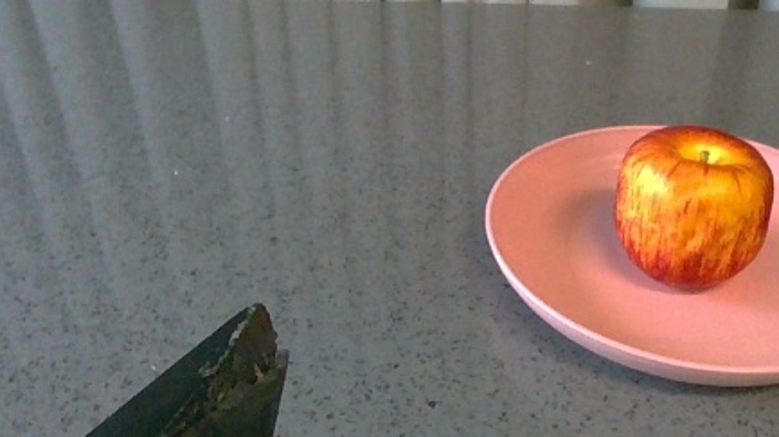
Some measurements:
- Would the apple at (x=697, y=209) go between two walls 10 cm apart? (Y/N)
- Y
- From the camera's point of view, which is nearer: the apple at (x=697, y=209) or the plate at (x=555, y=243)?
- The apple, by the look of it.
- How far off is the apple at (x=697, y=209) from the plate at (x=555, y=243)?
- Best guess: 8.5 cm.
